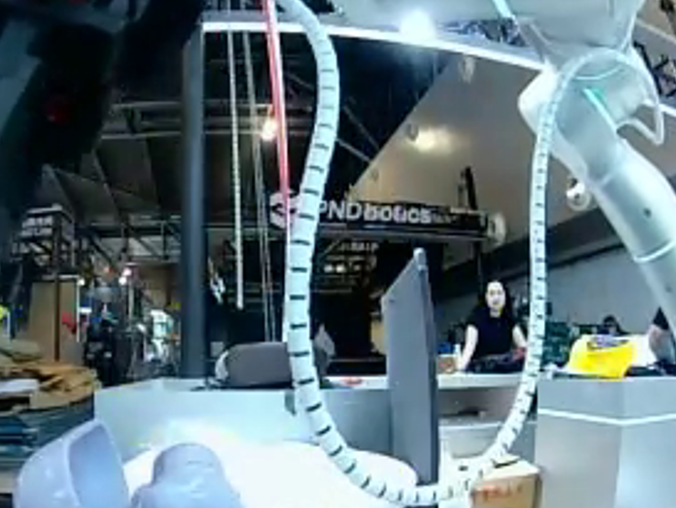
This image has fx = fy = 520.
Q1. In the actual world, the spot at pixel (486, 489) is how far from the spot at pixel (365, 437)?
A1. Approximately 116 cm.

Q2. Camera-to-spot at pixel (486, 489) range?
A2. Roughly 221 cm.

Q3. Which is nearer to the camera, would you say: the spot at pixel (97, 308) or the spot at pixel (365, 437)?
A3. Looks like the spot at pixel (365, 437).

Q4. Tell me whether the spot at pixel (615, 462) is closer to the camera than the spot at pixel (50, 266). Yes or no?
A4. Yes

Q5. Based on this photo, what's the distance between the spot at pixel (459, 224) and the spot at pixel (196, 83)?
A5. approx 336 cm

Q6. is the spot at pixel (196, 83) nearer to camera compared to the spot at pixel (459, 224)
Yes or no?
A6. Yes

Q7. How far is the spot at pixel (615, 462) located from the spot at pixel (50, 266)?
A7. Straight line: 512 cm.

